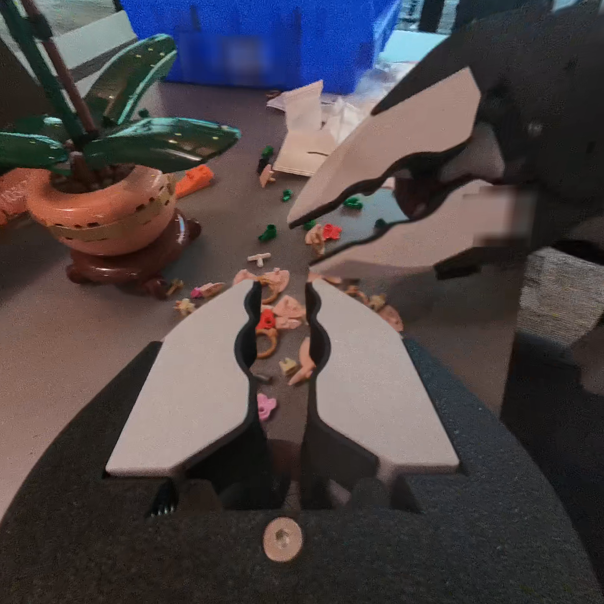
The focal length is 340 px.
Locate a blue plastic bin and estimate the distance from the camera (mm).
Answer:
(273,14), 342 mm

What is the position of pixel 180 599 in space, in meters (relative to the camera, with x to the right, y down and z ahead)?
(-0.016, 0.039, 0.043)

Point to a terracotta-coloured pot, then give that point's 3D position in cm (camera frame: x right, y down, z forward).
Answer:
[108, 209], at (-10.2, -4.8, 17.0)

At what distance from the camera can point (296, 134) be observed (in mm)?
317

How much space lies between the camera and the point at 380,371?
0.278 ft

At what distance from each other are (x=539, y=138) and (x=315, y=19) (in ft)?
0.99

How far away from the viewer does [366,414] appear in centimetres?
7.4

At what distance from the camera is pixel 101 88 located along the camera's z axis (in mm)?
185

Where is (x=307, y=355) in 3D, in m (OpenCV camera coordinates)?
(0.002, 0.031, 0.195)

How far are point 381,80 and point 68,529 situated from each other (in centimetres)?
48.1

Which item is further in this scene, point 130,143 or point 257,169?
point 257,169

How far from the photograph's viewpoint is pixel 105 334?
8.06 inches

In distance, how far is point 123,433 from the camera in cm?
6.8

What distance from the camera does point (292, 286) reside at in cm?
22.8

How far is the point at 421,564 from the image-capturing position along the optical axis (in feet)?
0.15

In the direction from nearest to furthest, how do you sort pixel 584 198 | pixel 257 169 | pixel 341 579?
pixel 341 579
pixel 584 198
pixel 257 169

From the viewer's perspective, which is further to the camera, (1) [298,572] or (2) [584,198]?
(2) [584,198]

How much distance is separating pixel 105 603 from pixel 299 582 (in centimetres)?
2.5

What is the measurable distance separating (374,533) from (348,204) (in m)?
0.25
